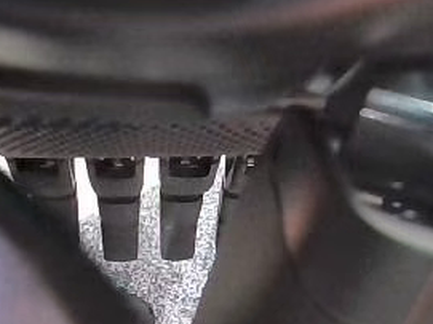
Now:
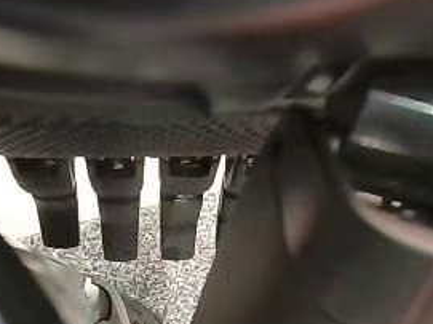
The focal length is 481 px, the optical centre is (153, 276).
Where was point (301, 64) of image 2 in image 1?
on the gripper
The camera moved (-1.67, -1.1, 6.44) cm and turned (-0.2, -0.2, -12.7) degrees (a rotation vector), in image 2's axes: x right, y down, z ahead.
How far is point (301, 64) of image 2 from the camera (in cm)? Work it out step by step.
Match in image 1: it moves with the camera, so can't triangulate
Depth by eye: about 5.9 cm
